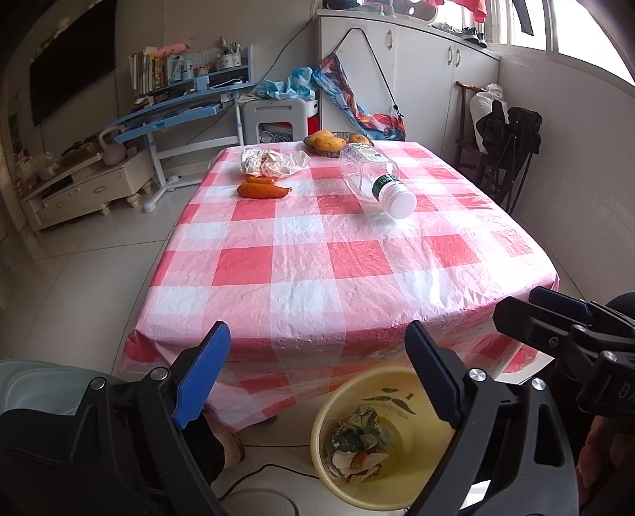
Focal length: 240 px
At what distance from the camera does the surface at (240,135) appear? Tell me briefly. The depth is 120 cm.
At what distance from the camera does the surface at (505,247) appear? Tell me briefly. The depth is 25 cm.
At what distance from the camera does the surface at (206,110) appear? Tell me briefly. The depth is 81 cm.
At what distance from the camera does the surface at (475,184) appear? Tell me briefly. The depth is 116 cm.
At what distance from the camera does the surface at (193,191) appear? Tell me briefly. The depth is 132 cm.
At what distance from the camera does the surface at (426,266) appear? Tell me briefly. The depth is 23 cm.
